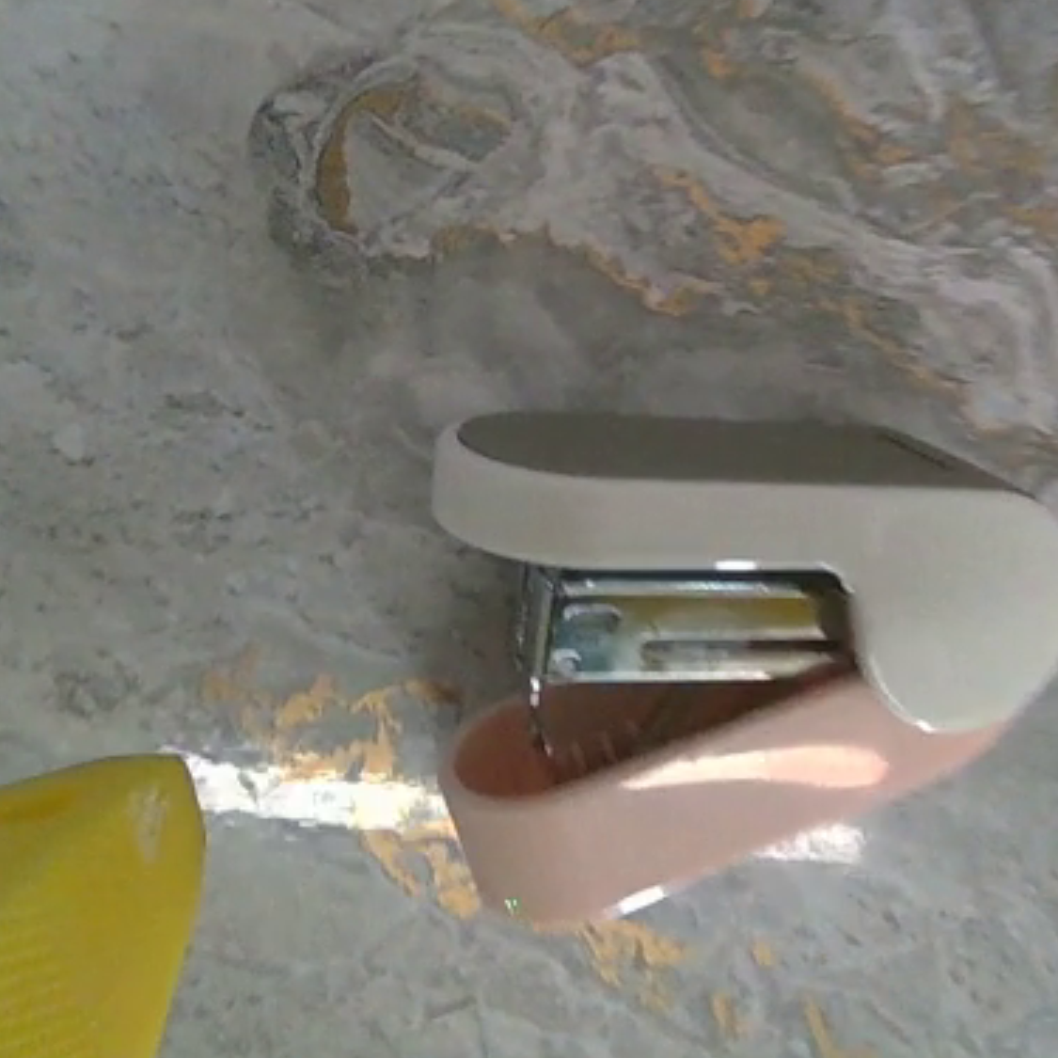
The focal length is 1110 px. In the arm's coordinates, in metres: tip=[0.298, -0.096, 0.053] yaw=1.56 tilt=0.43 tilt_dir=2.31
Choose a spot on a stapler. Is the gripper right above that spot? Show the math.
Stapler: pixel (782, 624)
Going straight down, the gripper lands at: (590, 730)
Gap right in the image ≈ 0.019 m
Gap up in the image ≈ 0.010 m
Image right, in the arm's axes = (cos(yaw), sin(yaw)) = (cos(1.56), sin(1.56)) = (0.011, 1.000)
Image up, in the arm's axes = (-sin(yaw), cos(yaw)) = (-1.000, 0.011)
Move = gap right × image right + gap up × image up = 0.019 × (0.011, 1.000) + 0.010 × (-1.000, 0.011) = (-0.010, 0.019) m
Goal = tip + move = (0.298, -0.096) + (-0.010, 0.019) = (0.288, -0.077) m
Distance to move = √((-0.010)² + 0.019²) = 0.021 m
Lined up (within 0.02 m)? 0.021 ≥ 0.02, so no
